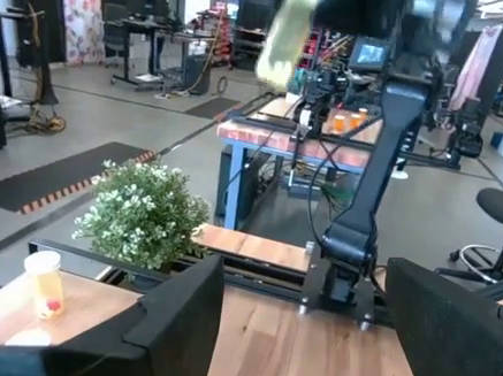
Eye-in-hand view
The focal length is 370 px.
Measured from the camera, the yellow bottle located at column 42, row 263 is 0.334 meters away.
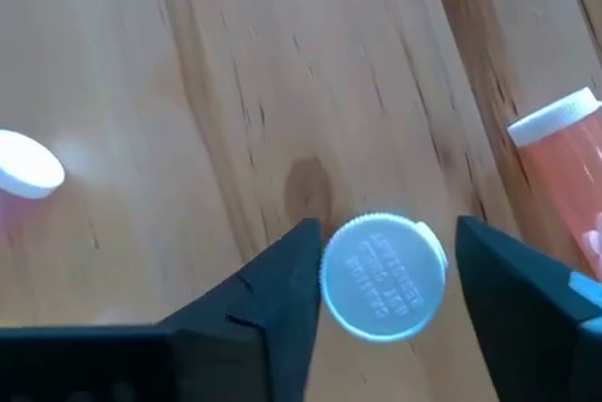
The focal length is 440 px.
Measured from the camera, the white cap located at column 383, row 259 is 0.091 meters away.
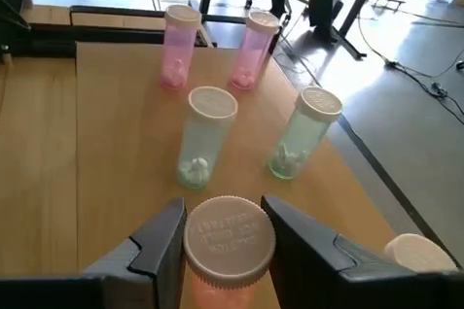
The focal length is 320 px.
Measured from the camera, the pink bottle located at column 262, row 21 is 0.243 meters away.
